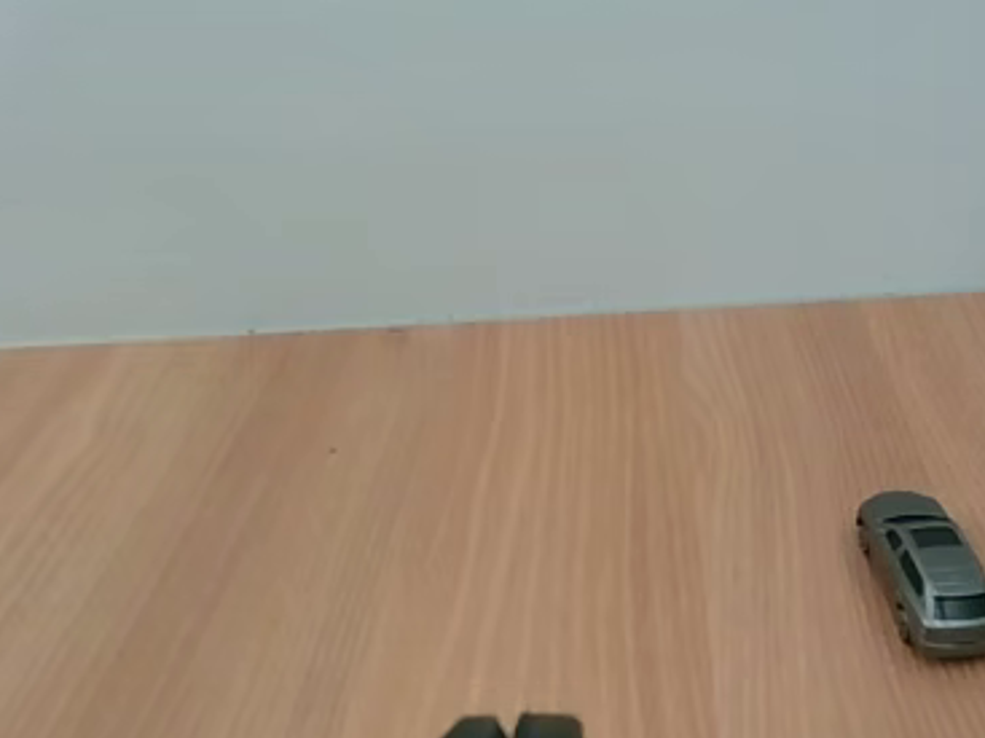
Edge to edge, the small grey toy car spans 1.1 inches.
